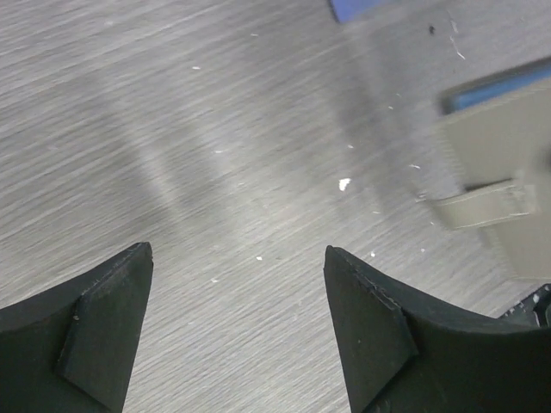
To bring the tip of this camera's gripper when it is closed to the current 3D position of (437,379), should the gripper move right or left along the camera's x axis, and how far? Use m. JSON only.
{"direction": "right", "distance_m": 0.045}

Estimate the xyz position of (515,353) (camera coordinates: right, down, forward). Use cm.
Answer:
(3.0, 1.9, 5.0)

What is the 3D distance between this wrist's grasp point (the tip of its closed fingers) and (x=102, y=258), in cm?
11.4

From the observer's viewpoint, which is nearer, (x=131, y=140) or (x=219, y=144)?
(x=131, y=140)

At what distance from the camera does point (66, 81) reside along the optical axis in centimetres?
19.8

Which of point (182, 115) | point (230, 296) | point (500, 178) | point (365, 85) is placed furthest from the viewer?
point (365, 85)

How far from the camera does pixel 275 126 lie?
25.1 cm

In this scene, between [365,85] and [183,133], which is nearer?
[183,133]

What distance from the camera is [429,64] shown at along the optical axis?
0.295 m

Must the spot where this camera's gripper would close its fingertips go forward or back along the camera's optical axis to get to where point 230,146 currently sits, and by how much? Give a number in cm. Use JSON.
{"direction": "forward", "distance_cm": 9.2}

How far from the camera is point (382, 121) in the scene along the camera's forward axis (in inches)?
11.23

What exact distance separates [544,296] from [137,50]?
430mm

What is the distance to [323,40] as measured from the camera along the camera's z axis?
0.257m

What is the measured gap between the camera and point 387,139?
0.289 meters

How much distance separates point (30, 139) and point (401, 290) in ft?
0.663

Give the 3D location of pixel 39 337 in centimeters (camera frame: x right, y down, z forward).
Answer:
(-4.4, 2.4, 6.5)

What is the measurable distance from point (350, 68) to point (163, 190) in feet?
0.514

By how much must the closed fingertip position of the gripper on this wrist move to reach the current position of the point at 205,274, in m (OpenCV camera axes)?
(-0.031, 0.026, 0.097)

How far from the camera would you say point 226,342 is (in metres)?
0.259

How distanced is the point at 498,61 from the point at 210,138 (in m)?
0.253

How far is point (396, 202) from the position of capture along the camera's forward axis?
0.986 ft

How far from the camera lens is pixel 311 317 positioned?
11.18 inches

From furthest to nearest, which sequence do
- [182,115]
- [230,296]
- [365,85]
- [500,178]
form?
[365,85] → [230,296] → [182,115] → [500,178]

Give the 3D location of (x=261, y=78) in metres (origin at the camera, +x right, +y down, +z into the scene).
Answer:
(-0.010, -0.084, 0.243)

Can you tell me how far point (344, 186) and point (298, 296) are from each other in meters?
0.088

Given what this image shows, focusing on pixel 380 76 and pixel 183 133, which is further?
pixel 380 76

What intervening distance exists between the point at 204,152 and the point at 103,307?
0.499 feet
